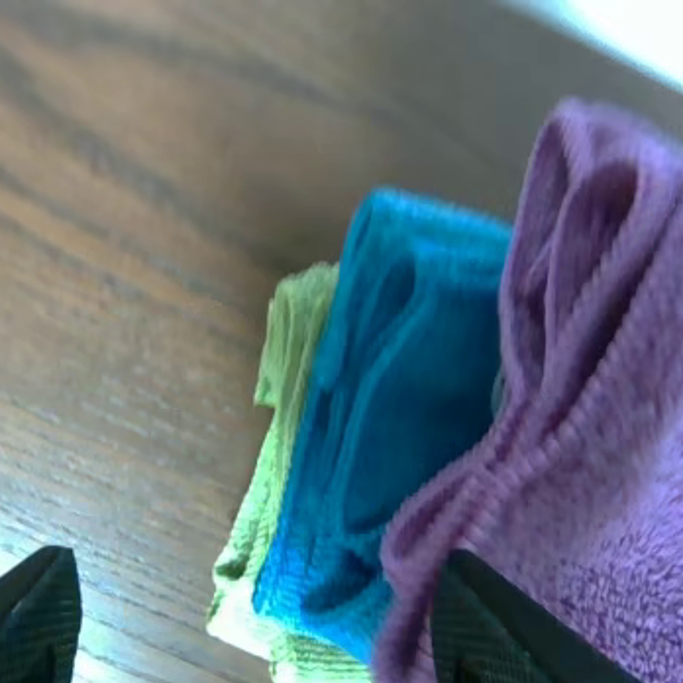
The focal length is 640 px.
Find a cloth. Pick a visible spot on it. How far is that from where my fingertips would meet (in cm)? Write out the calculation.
Where the fingertips would meet: at (244, 580), depth ≈ 9.5 cm
Cloth: at (395, 415), depth ≈ 14.6 cm
Ahead = object depth - fingertip depth = 14.6 - 9.5 = 5.1 cm
Right of the fingertips ≈ 3.4 cm
Down from the fingertips ≈ -2.0 cm
Straight-line distance = √(ahead² + right² + down²) = √(5.1² + 3.4² + (-2.0)²) = 6.4 cm
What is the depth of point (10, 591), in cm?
7.6
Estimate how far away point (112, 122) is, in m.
0.220
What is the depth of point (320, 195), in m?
0.226
